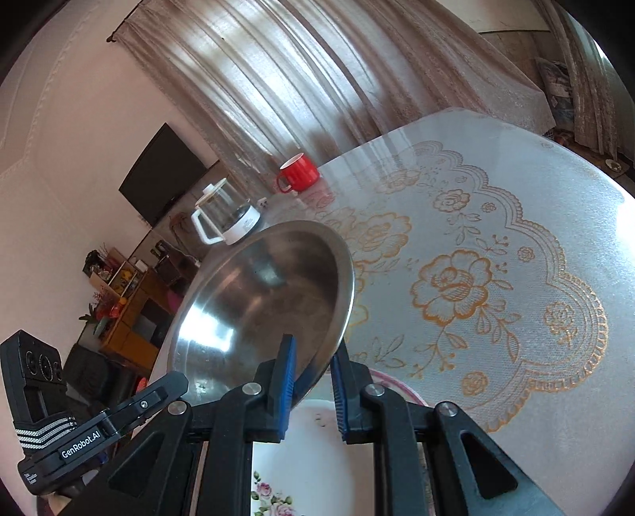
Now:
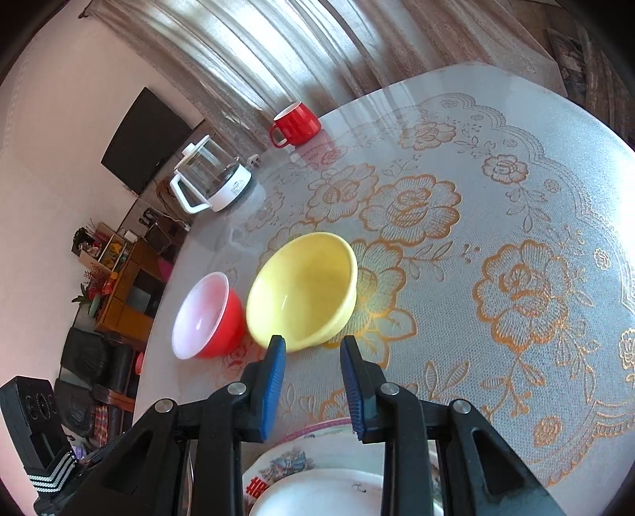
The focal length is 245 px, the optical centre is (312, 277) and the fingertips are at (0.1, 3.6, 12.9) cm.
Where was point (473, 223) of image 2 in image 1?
[417, 243]
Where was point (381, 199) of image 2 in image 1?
[356, 233]
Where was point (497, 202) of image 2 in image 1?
[438, 226]
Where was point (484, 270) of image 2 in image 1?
[420, 274]
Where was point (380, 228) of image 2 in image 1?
[352, 253]
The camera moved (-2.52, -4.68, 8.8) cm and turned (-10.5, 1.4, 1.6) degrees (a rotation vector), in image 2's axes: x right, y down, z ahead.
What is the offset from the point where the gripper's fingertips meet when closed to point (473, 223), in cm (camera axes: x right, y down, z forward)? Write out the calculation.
In image 1: (417, 243)
Lens distortion: too large to triangulate
Estimated depth ≈ 18.4 cm
Right of the camera ≈ 14.7 cm
Down from the camera ≈ -4.9 cm
Offset = (right, down, depth) − fingertips = (14.7, -4.9, 18.4) − (0.1, 3.6, 12.9) = (14.6, -8.5, 5.5) cm
Between the fingers? no
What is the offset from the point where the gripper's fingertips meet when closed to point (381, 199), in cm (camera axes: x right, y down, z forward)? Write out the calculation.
In image 1: (356, 233)
Lens distortion: too large to triangulate
Estimated depth ≈ 26.9 cm
Right of the camera ≈ 8.2 cm
Down from the camera ≈ -9.2 cm
Offset = (right, down, depth) − fingertips = (8.2, -9.2, 26.9) − (0.1, 3.6, 12.9) = (8.1, -12.8, 14.0) cm
Between the fingers? no
